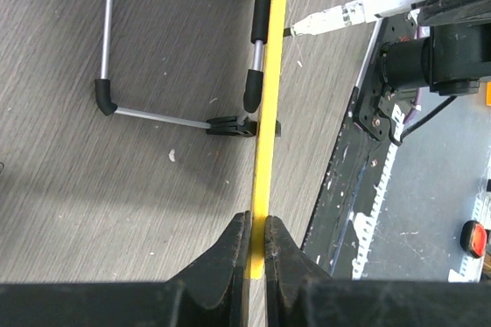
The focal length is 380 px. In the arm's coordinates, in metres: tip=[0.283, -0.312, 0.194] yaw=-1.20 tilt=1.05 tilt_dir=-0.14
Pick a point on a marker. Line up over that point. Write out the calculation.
Marker: at (389, 3)
Where the gripper would land: (104, 197)
Gap right in the picture: about 0.031 m
Gap up in the picture: about 0.081 m
Picture right, in the arm's axes = (cos(yaw), sin(yaw)) = (cos(-1.20), sin(-1.20)) = (0.362, -0.932)
Picture up, in the arm's axes = (-sin(yaw), cos(yaw)) = (0.932, 0.362)
Move = gap right * picture right + gap up * picture up = 0.031 * (0.362, -0.932) + 0.081 * (0.932, 0.362) = (0.087, 0.000) m
New position = tip + move = (0.283, -0.312) + (0.087, 0.000) = (0.370, -0.312) m
Length of the move = sqrt(0.087^2 + 0.000^2) = 0.087 m
Lined up to begin with (within 0.02 m)? 0.087 >= 0.02, so no
